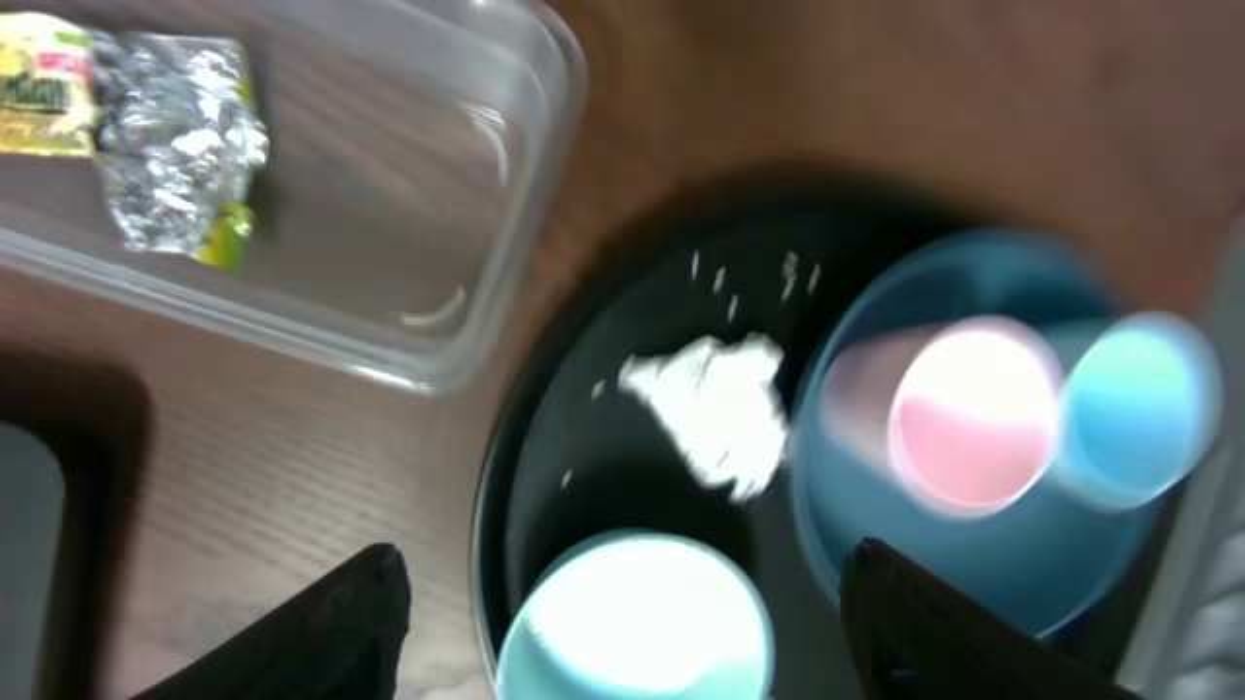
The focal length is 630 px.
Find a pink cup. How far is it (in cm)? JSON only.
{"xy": [940, 395], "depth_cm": 26.6}
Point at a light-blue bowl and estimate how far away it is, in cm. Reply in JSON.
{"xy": [1035, 557], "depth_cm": 32.9}
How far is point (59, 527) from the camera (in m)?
0.240
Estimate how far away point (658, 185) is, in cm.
31.3
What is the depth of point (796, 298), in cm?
32.6
